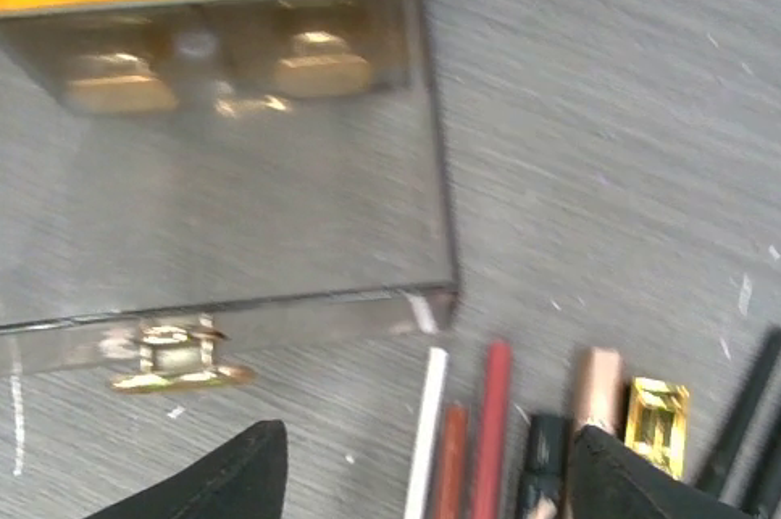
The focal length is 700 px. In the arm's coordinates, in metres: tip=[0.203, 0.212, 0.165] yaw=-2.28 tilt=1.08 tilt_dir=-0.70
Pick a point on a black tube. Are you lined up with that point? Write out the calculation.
Black tube: at (733, 435)
Going straight down, the gripper lands at: (436, 469)
Error right in the picture ~ 0.127 m
Error up in the picture ~ 0.014 m
Picture right, in the arm's axes = (cos(yaw), sin(yaw)) = (cos(-2.28), sin(-2.28)) = (-0.651, -0.759)
Picture up, in the arm's axes = (-sin(yaw), cos(yaw)) = (0.759, -0.651)
Move = error right * picture right + error up * picture up = 0.127 * (-0.651, -0.759) + 0.014 * (0.759, -0.651) = (-0.072, -0.106) m
Goal = tip + move = (0.203, 0.212) + (-0.072, -0.106) = (0.131, 0.106) m
Distance to move = sqrt((-0.072)**2 + (-0.106)**2) = 0.128 m
Lined up (within 0.02 m)? 0.128 >= 0.02, so no
